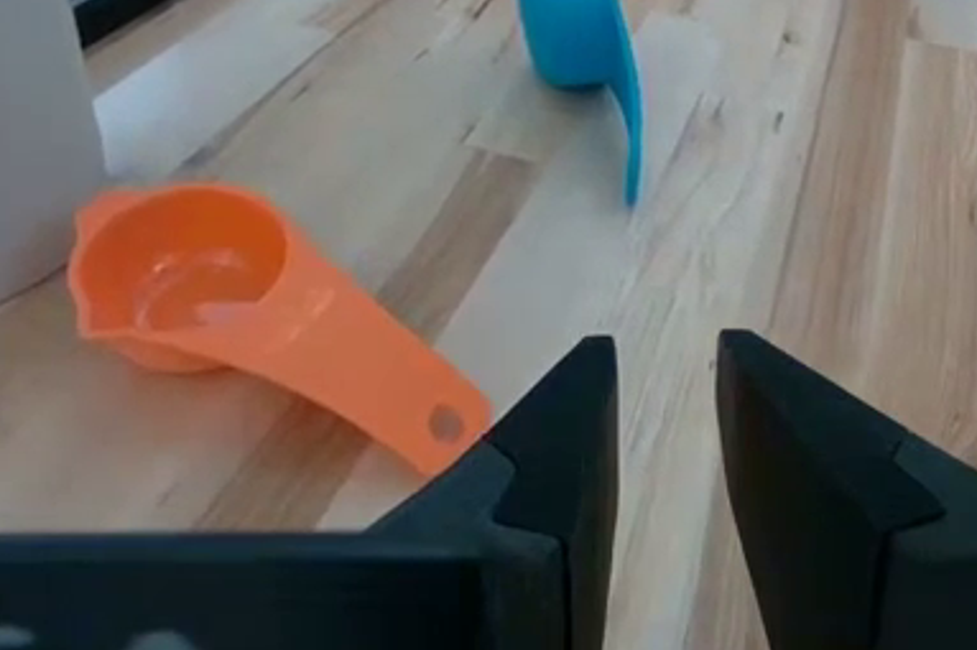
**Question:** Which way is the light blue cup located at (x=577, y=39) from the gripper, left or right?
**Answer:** Left

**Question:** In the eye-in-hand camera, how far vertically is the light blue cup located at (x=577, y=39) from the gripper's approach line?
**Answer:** 1.1 centimeters up

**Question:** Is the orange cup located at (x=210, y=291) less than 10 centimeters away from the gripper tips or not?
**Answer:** No

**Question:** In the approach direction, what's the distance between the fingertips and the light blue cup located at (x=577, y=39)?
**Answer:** 25.4 centimeters

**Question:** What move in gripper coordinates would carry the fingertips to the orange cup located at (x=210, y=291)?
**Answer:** 13.1 centimeters left, 5.4 centimeters down and 14.2 centimeters forward

